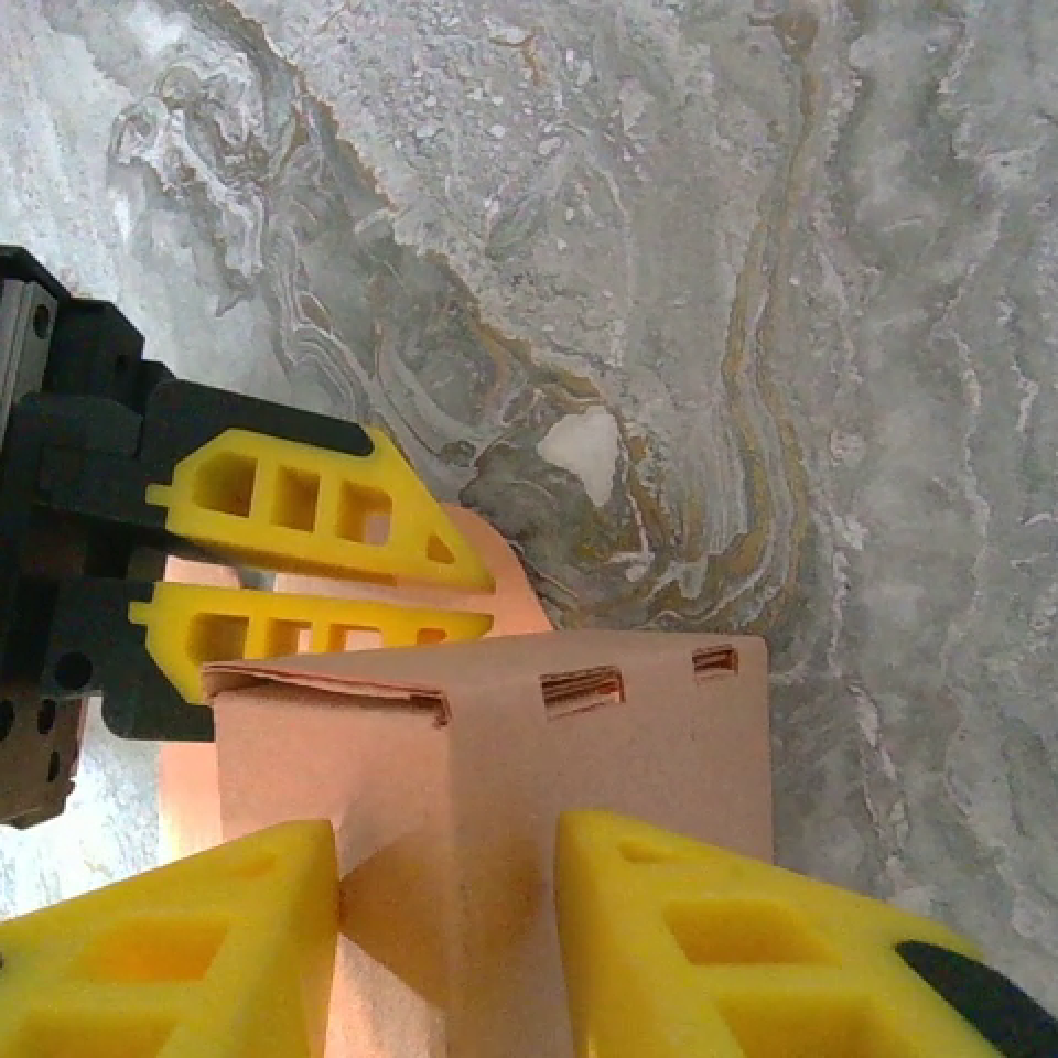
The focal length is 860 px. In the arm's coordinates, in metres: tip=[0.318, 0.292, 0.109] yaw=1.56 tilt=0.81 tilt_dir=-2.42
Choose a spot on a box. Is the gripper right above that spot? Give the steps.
Box: pixel (616, 748)
Where the gripper would land: (449, 855)
Offset right in the picture ≈ 0.007 m
Offset up in the picture ≈ 0.008 m
Picture right, in the arm's axes = (cos(yaw), sin(yaw)) = (cos(1.56), sin(1.56)) = (0.011, 1.000)
Picture up, in the arm's axes = (-sin(yaw), cos(yaw)) = (-1.000, 0.011)
Move = offset right × picture right + offset up × picture up = 0.007 × (0.011, 1.000) + 0.008 × (-1.000, 0.011) = (-0.008, 0.007) m
Target = tip + move = (0.318, 0.292) + (-0.008, 0.007) = (0.310, 0.299) m
Length of the move = √((-0.008)² + 0.007²) = 0.011 m
Lined up (within 0.02 m)? 0.011 < 0.02, so yes
